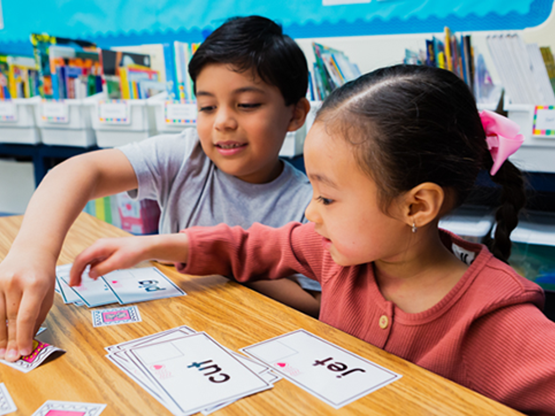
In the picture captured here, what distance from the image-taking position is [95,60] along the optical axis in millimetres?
1915

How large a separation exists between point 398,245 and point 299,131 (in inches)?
34.5

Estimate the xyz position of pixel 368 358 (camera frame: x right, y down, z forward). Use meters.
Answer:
(0.10, 0.17, 0.49)

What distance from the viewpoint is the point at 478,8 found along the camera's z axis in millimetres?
1556

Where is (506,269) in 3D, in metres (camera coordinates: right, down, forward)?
(0.30, 0.08, 0.57)

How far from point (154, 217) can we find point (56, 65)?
720mm

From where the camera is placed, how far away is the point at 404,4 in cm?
166

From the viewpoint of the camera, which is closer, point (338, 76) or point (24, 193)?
point (338, 76)

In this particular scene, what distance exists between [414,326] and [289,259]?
0.26 meters

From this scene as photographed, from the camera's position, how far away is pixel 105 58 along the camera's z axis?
1.75 m

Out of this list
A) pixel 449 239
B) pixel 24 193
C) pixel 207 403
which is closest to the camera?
pixel 207 403

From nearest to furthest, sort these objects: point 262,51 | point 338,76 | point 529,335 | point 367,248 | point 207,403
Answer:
1. point 207,403
2. point 529,335
3. point 367,248
4. point 262,51
5. point 338,76

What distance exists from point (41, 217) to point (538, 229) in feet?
4.09

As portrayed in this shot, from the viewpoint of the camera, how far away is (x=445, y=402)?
41 cm

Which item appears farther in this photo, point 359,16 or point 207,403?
point 359,16

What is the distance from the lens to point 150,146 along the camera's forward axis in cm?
101

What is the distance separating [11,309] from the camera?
1.69 ft

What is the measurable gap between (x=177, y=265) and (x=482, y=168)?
0.51 meters

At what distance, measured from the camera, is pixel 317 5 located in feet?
5.92

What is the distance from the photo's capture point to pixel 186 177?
1063 millimetres

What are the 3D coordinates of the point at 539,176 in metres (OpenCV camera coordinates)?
(0.70, -0.08, 1.16)

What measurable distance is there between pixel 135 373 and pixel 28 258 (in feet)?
0.81

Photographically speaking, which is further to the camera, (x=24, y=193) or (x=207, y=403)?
(x=24, y=193)
